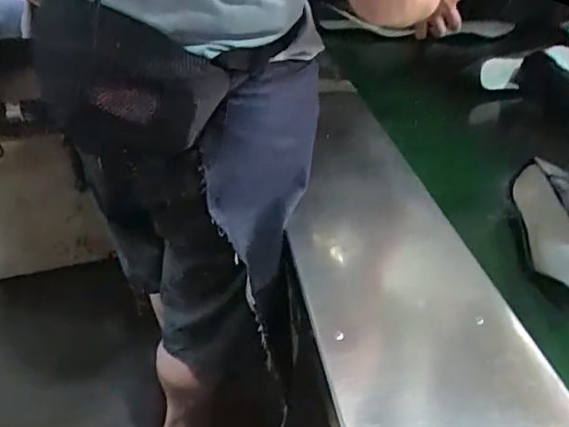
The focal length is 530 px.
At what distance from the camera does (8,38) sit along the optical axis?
950 mm

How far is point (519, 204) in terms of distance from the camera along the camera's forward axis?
76.3 centimetres

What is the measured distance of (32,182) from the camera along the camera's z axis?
47.57 inches

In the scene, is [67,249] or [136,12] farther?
[67,249]

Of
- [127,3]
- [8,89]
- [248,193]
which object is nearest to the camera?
[127,3]

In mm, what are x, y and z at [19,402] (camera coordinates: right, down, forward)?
(-590, 422, 1191)

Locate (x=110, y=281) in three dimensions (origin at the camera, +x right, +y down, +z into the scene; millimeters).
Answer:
(-463, 181, 1412)

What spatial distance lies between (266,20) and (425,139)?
78.4 centimetres

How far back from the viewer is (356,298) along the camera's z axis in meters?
1.132

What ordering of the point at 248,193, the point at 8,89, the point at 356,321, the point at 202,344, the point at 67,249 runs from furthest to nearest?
the point at 67,249 > the point at 356,321 > the point at 8,89 > the point at 202,344 > the point at 248,193

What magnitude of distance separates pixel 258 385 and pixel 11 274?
2.852 ft

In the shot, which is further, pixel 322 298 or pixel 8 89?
pixel 322 298

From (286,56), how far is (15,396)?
3.413 feet

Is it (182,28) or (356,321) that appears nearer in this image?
(182,28)

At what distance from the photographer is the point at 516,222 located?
795 mm

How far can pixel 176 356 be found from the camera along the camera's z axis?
893 millimetres

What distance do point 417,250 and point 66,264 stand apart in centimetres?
93.3

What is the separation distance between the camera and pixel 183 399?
36.76 inches

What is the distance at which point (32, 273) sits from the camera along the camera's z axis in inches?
55.94

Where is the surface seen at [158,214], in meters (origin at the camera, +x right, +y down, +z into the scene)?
(-0.178, 0.002, 0.750)

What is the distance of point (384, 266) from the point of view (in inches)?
42.11

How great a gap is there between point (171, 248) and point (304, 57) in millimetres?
347

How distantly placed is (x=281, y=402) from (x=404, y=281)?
341 mm
